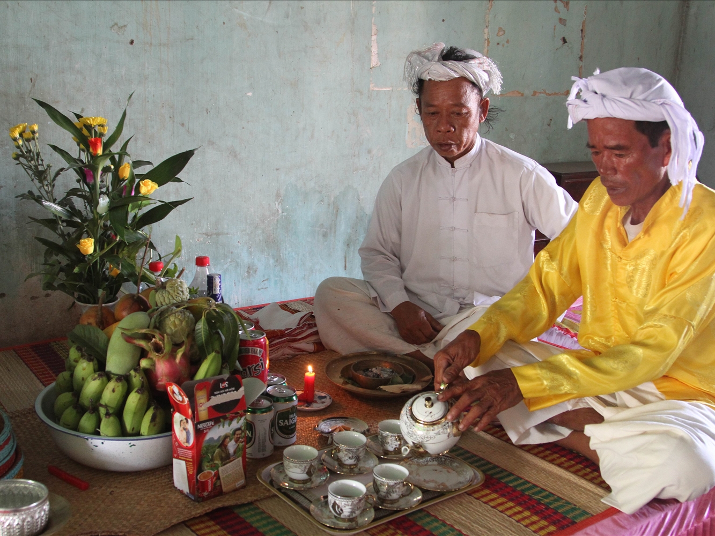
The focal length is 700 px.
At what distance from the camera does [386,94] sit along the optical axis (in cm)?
409

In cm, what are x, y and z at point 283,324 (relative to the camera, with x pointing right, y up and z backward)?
(-32, -25, -305)

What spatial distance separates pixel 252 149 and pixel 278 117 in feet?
0.76

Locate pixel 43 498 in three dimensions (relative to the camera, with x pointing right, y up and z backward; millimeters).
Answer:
(-620, -455, -1378)

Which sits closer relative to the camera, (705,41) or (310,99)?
(310,99)

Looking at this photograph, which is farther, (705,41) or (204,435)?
(705,41)

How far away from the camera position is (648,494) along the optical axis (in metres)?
1.60

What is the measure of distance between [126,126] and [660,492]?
2.64 m

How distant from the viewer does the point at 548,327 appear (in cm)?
218

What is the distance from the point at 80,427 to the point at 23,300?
1585mm

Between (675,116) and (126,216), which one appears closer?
(675,116)

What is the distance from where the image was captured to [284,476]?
1.70 m

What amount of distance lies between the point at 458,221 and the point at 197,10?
1622 millimetres

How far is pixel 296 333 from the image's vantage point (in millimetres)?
2963

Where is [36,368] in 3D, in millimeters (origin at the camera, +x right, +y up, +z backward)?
(-1239, -389, -2696)

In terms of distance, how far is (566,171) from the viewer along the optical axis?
466 cm

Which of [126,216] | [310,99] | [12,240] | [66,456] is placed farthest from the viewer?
[310,99]

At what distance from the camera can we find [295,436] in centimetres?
196

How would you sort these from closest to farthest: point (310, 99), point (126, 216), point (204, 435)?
1. point (204, 435)
2. point (126, 216)
3. point (310, 99)

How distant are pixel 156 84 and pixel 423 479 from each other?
7.59 ft

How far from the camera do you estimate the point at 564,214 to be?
8.93 ft

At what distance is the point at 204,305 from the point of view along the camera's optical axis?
182cm

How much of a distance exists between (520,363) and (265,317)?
1.39m
